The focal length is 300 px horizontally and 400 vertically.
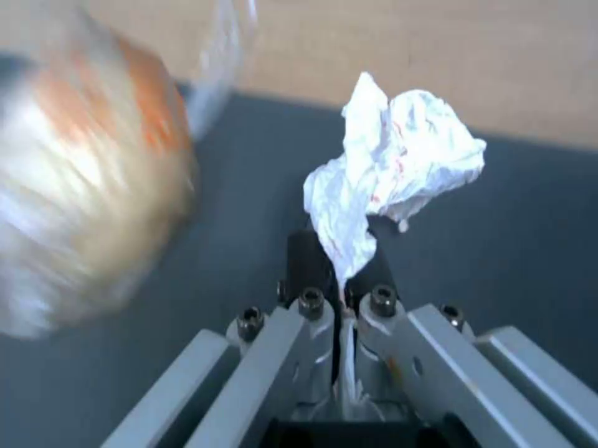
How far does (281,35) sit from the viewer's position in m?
0.213

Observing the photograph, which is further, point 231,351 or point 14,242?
point 14,242

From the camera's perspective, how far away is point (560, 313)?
132mm

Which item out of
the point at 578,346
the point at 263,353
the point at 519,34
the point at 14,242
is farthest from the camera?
the point at 519,34

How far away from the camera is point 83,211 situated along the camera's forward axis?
0.107 meters

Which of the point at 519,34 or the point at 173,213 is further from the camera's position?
the point at 519,34

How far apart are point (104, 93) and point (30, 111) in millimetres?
23

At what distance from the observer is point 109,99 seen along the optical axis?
0.371 ft

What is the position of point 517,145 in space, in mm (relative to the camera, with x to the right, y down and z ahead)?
(125, -34, 172)

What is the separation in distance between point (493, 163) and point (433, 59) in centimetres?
7.3

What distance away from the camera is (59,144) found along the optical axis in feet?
0.342

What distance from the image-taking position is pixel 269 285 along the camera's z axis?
0.438 ft

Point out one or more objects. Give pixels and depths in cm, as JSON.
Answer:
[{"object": "crumpled white tissue", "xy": [392, 168], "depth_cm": 11.6}]

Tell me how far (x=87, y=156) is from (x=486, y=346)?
133 mm

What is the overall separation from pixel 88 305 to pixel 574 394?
15.4 centimetres

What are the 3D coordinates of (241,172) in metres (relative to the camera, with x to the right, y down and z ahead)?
(-0.031, -0.021, 0.159)

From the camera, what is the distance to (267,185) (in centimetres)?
15.6

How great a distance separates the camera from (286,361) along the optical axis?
2.90 inches
